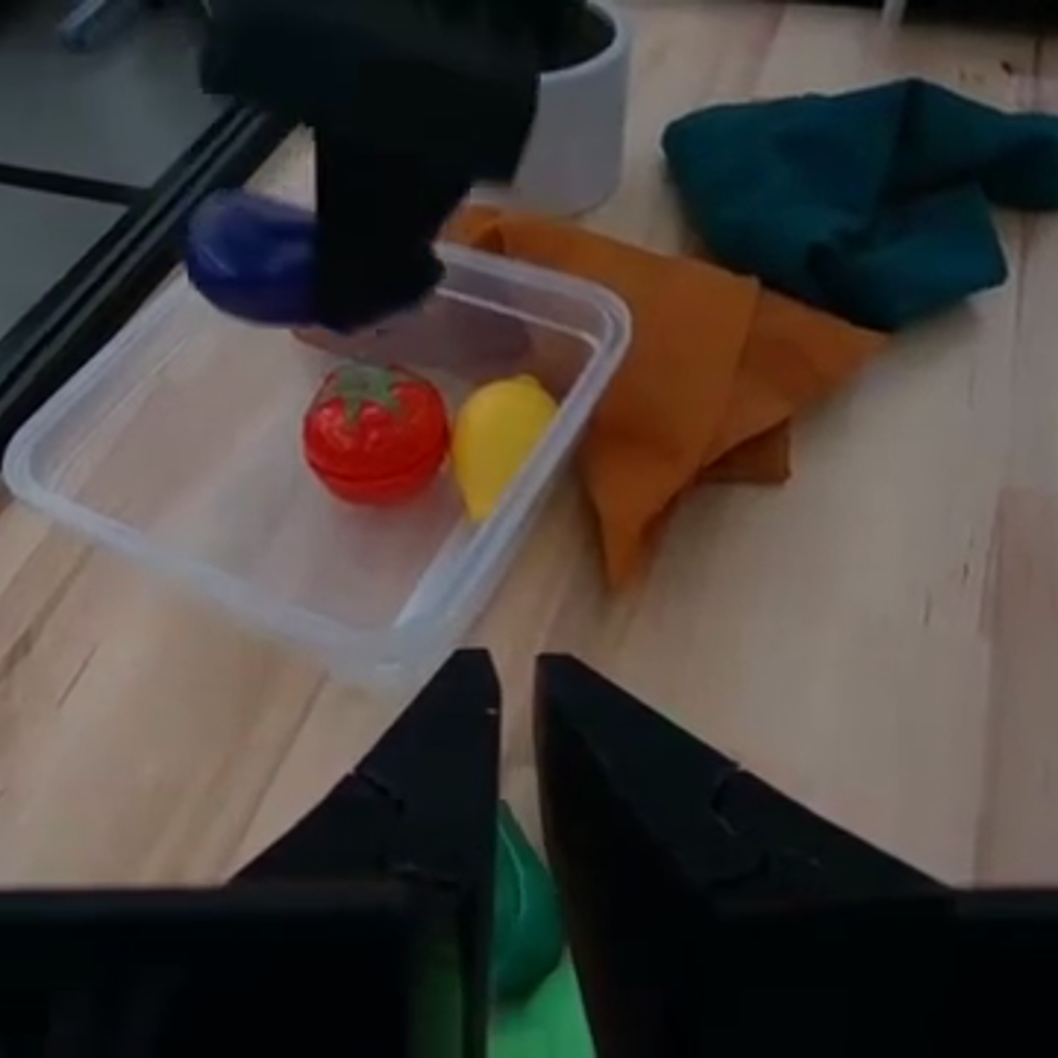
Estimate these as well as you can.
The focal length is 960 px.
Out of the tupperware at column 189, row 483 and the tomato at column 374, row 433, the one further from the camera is the tupperware.
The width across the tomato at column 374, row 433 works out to 5.3 centimeters.
